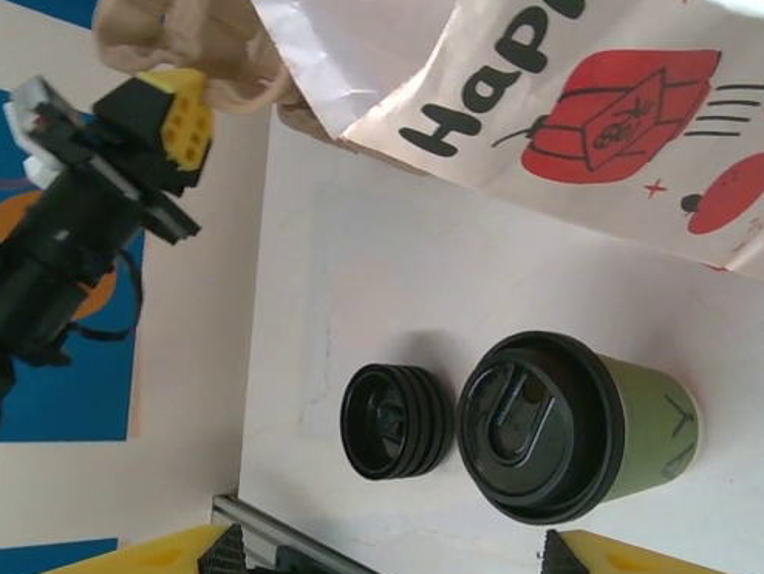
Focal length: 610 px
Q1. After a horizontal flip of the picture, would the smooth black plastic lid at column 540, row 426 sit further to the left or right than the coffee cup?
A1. right

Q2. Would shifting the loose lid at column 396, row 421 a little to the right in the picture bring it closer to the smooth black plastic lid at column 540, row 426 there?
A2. yes

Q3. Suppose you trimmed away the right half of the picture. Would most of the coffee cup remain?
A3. no

